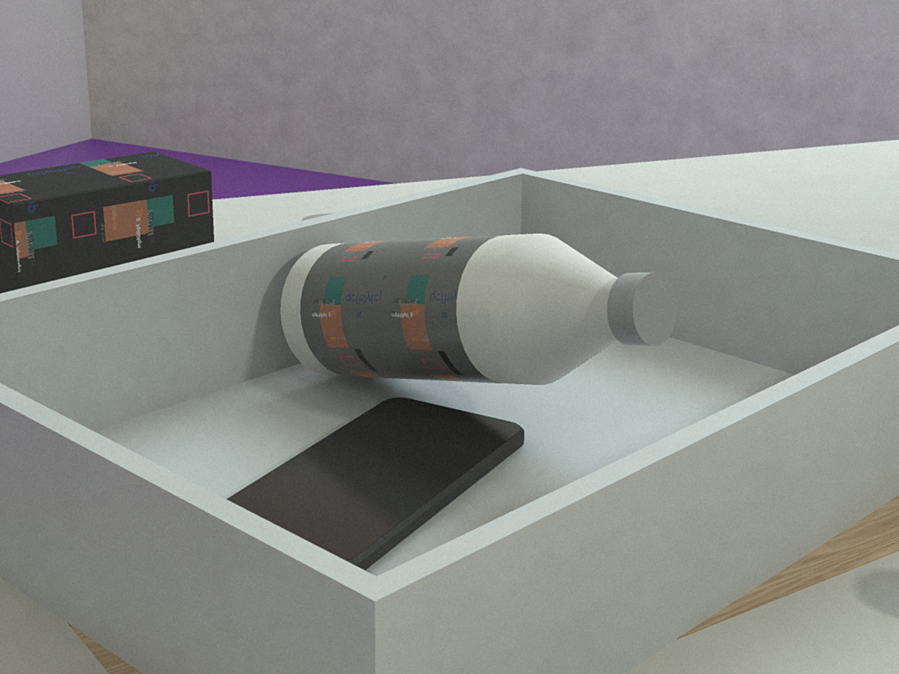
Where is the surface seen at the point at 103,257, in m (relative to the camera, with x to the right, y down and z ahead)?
(-0.193, -0.044, 0.812)

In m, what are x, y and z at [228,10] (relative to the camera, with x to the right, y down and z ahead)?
(-0.649, -0.956, 4.254)

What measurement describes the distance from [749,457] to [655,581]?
60mm

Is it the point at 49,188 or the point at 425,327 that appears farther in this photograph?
the point at 49,188

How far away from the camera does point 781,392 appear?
0.527 metres

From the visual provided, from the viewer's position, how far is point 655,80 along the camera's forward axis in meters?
3.687

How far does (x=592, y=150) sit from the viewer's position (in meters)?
3.827

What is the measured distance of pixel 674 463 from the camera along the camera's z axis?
478 mm

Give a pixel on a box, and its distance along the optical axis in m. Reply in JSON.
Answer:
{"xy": [100, 216], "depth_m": 0.803}

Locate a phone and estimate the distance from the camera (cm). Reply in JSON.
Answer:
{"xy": [380, 476], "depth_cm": 60.4}

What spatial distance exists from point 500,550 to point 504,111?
3564 mm

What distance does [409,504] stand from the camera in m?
0.580

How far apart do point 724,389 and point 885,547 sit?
162 millimetres

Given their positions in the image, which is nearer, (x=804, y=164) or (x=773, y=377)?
(x=773, y=377)

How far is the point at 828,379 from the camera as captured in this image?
1.784ft

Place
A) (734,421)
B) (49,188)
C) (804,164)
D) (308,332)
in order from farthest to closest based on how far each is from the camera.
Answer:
1. (804,164)
2. (49,188)
3. (308,332)
4. (734,421)

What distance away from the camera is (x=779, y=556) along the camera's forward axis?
0.550m

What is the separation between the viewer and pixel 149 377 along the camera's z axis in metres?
0.679

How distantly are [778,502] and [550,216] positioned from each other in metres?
0.327
